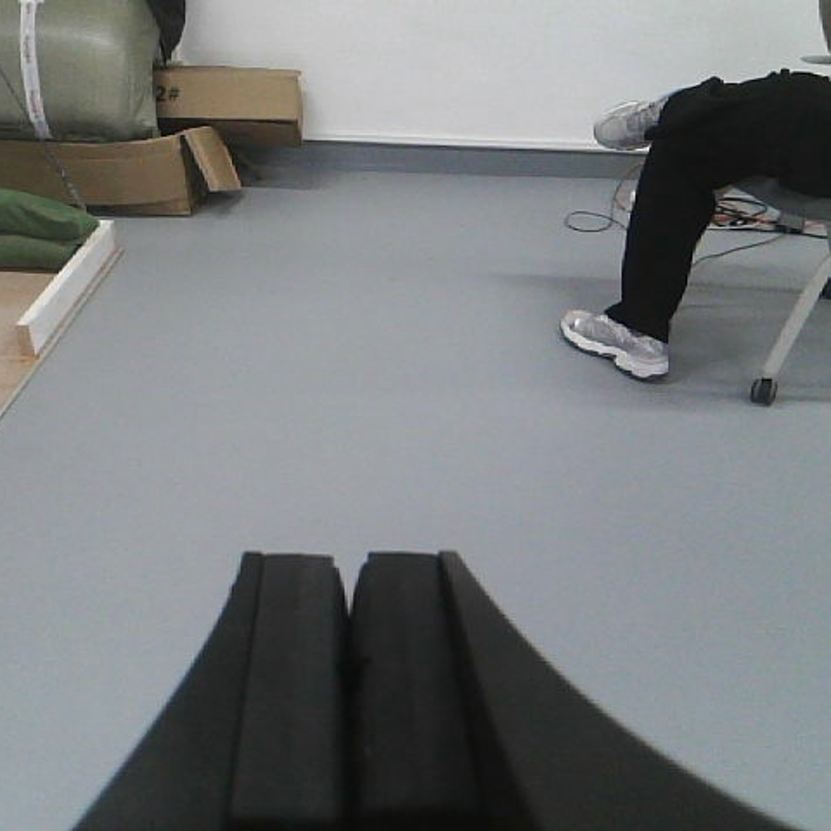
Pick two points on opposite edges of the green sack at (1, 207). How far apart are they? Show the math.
True span ≈ 11.7 cm
Edge pixels: (0, 233), (3, 190)
Span in the image = √((3 - 0)² + (233 - 190)²) = 43 px
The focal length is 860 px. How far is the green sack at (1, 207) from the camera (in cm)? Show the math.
Depth = focal length × true span / span in the image = 860 × 11.7 / 43 = 234.0 cm
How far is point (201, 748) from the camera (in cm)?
9.4
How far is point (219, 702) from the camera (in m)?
0.102
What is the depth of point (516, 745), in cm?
8.8
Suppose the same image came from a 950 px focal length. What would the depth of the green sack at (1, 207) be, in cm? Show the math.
Depth = focal length × true span / span in the image = 950 × 11.7 / 43 = 258.5 cm
